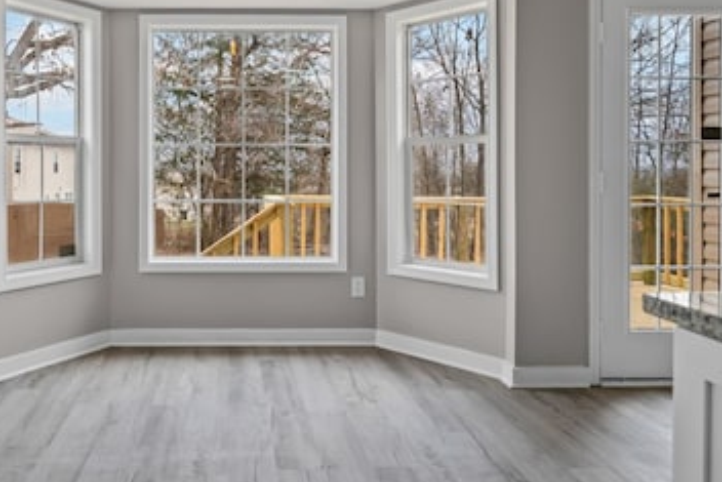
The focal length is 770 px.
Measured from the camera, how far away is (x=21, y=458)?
114 inches

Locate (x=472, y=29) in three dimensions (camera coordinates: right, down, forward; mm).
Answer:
(622, -1202, 4427)

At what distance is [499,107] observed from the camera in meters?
4.23

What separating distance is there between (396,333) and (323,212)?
88cm

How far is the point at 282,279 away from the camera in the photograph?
4.85 meters

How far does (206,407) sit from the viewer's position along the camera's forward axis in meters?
3.59

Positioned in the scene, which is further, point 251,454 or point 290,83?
point 290,83

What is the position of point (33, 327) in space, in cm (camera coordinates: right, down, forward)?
(-182, 49, 413)

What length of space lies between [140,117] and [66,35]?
66cm

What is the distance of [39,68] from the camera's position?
4.17 meters

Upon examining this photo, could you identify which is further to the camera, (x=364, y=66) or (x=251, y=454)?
(x=364, y=66)

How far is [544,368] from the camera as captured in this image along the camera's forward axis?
167 inches

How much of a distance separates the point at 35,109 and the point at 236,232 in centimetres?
146

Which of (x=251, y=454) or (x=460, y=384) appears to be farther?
(x=460, y=384)

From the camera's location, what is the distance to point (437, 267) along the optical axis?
467 centimetres

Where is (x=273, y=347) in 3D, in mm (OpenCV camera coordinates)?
(-548, 653, 4790)

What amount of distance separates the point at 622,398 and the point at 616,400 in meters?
0.06

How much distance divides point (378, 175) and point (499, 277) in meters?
1.03

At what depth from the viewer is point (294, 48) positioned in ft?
15.8

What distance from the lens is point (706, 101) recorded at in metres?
4.28

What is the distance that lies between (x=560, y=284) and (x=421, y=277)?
817 mm
